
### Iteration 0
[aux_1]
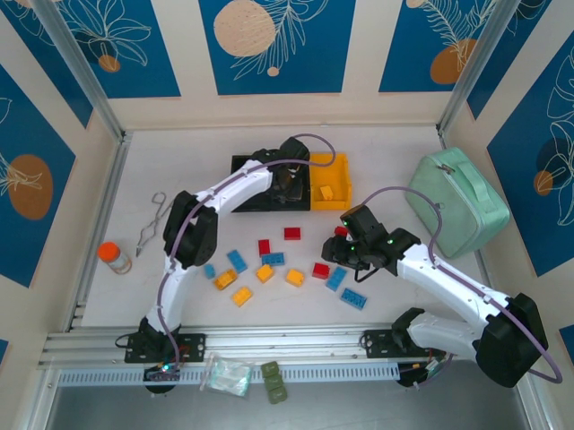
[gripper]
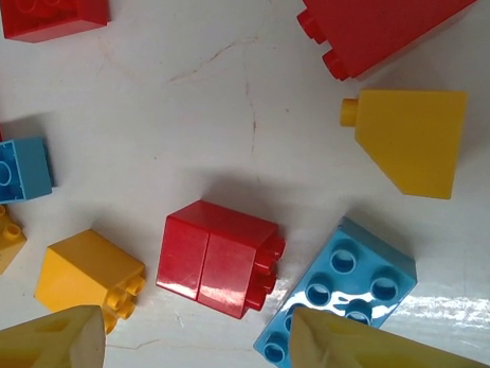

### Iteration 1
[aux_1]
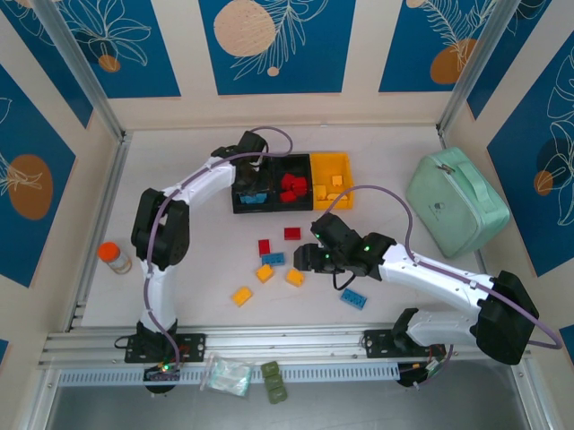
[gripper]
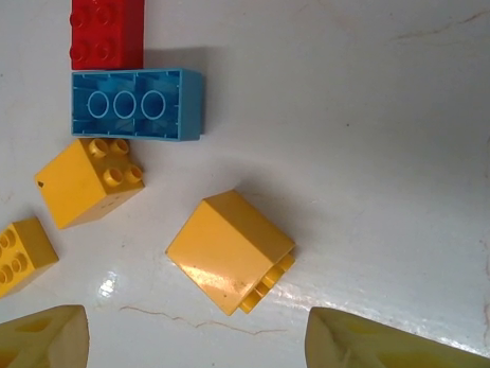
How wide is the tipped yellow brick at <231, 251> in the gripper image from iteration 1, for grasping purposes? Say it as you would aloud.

four centimetres

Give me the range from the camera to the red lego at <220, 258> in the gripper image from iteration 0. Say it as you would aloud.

sixteen centimetres

